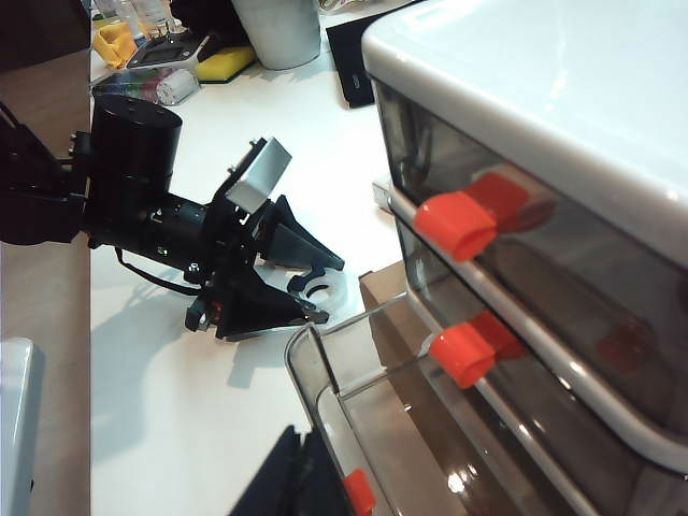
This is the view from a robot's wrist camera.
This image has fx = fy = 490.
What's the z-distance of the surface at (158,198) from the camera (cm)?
38.2 cm

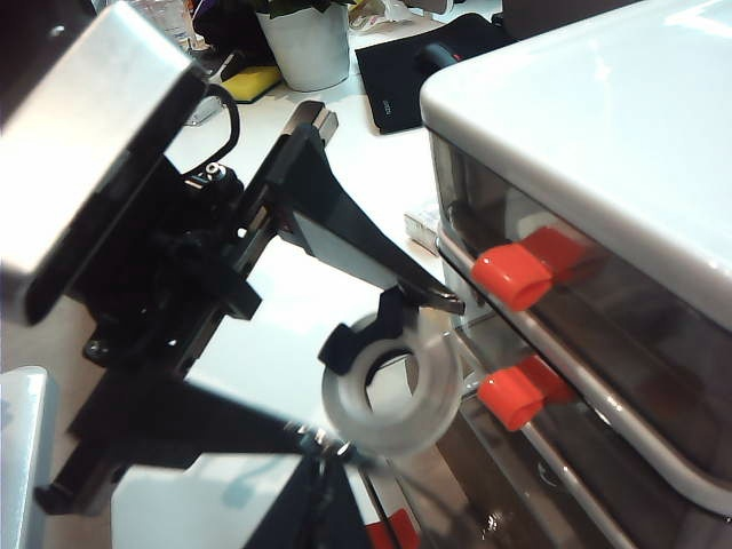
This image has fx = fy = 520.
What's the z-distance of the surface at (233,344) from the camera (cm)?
45.0 cm

